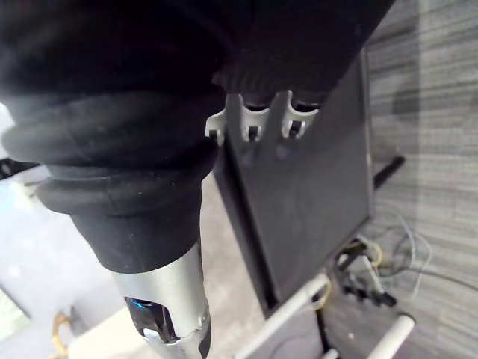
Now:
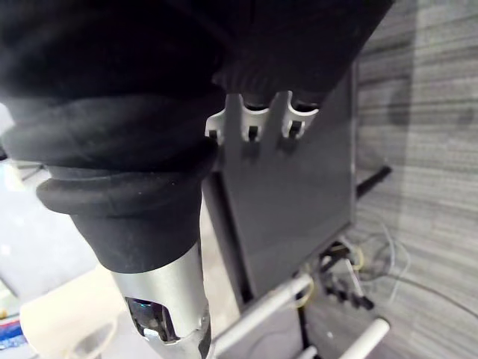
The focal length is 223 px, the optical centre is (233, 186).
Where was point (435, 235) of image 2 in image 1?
[457, 223]
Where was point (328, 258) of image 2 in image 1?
[345, 256]
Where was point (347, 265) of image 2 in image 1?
[365, 262]
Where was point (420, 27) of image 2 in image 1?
[424, 11]
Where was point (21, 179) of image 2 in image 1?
[28, 196]
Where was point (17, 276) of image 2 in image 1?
[30, 297]
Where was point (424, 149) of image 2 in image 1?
[438, 135]
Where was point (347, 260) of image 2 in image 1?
[365, 257]
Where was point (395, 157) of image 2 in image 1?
[408, 146]
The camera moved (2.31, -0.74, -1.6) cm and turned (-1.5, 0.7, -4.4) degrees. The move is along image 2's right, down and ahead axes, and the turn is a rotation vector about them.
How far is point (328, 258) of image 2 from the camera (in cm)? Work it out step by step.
In image 1: (345, 256)
Lens distortion: small
Corrected for the turn = (345, 256) rotated by (1.5, -0.7, 4.4) degrees = (335, 257)
Shift in x = 335 - 328 = 7 px, too small to triangulate
Estimated depth ≈ 95.6 cm
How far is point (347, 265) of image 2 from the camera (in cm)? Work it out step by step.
In image 1: (365, 262)
Lens distortion: small
Corrected for the turn = (365, 262) rotated by (1.5, -0.7, 4.4) degrees = (354, 265)
Shift in x = 354 - 347 = 7 px, too small to triangulate
Estimated depth ≈ 95.5 cm
